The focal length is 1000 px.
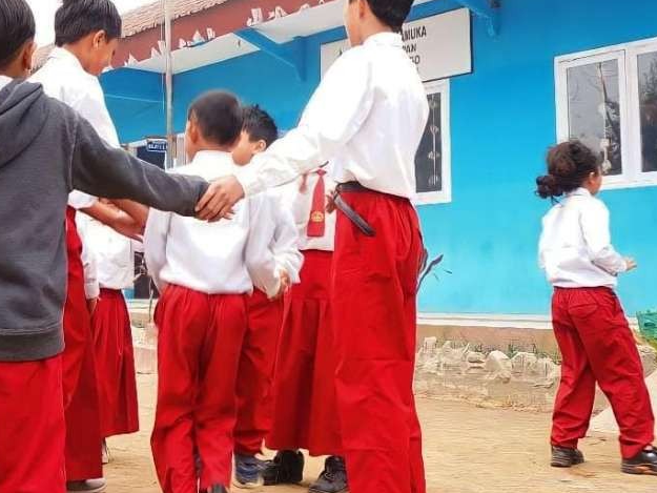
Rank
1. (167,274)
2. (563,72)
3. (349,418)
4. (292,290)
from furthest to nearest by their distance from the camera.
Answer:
(563,72) > (292,290) > (167,274) > (349,418)

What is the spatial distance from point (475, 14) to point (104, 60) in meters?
6.03

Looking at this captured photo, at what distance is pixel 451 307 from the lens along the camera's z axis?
9.55 meters

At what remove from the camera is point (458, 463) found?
16.5ft

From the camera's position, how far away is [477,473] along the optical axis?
4.73 metres

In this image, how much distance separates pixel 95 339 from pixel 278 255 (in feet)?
3.20

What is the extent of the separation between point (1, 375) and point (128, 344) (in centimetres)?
229

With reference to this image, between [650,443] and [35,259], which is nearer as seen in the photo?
[35,259]

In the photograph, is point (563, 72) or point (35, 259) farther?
point (563, 72)

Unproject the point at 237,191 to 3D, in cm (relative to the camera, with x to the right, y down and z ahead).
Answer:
(-25, -15, 277)

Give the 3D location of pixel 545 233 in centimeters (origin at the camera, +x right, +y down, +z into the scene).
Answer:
(110, -7, 510)

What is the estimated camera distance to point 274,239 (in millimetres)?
3935

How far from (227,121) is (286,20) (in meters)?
6.76

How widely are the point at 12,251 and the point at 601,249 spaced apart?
3.26 metres

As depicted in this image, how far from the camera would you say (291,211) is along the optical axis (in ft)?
13.6

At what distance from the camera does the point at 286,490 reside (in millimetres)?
4349

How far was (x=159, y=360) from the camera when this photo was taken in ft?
12.0

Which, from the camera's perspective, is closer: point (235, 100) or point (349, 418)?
point (349, 418)

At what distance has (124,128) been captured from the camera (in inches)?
557

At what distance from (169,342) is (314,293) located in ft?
3.48

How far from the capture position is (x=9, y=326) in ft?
7.29

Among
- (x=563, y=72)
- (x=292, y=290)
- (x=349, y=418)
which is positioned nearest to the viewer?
(x=349, y=418)

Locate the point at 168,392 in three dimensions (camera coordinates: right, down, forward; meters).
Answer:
(-0.56, 0.51, 3.54)
